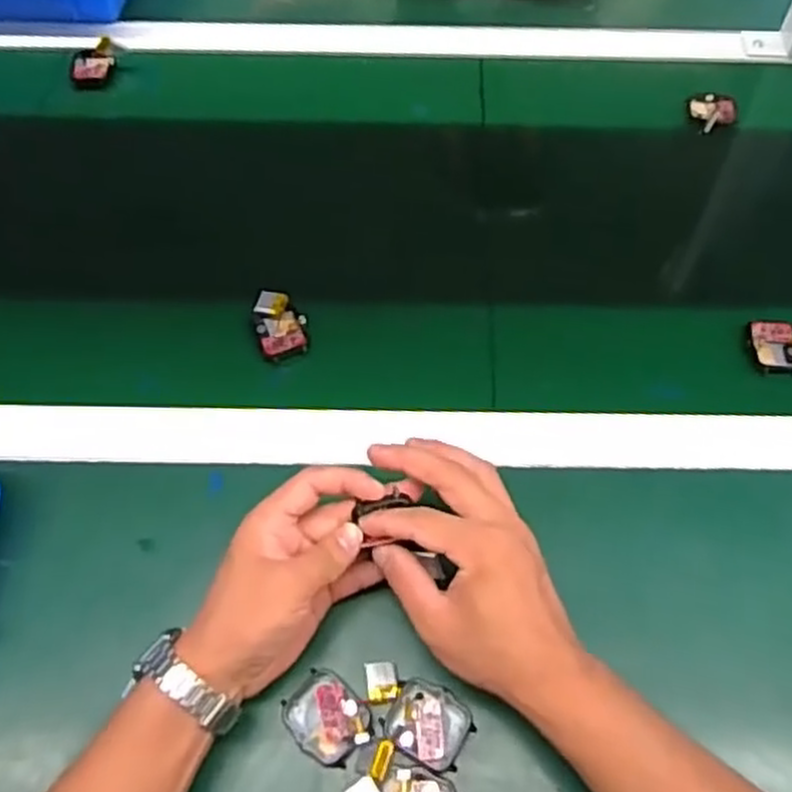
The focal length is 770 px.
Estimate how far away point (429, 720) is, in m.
0.428
